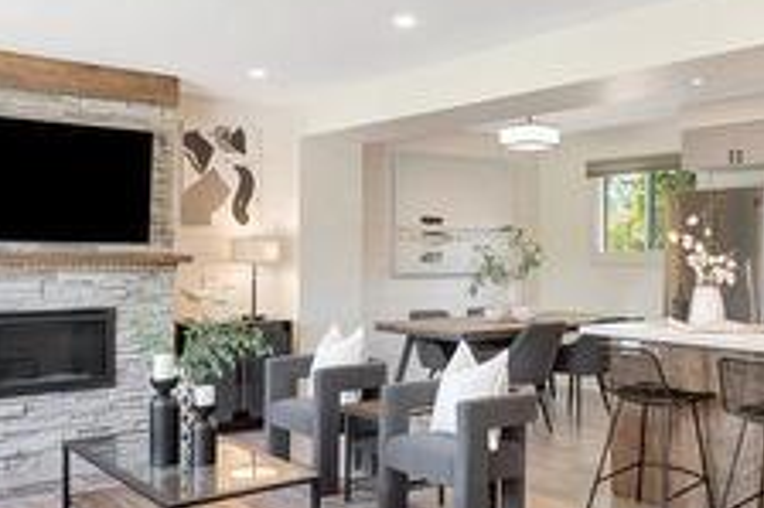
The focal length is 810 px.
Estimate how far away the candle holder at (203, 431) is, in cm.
360.2
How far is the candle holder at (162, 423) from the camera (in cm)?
360.2
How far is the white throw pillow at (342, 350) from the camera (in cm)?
497.7
